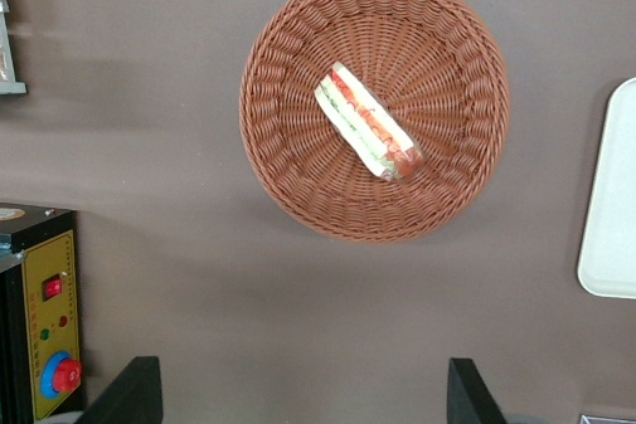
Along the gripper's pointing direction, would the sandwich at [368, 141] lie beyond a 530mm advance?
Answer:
no
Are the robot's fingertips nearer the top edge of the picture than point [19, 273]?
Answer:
no
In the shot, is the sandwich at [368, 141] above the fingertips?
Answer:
yes
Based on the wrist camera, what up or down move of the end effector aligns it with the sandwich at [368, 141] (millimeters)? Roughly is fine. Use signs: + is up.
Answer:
65
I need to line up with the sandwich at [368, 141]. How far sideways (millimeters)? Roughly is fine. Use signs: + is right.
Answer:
38
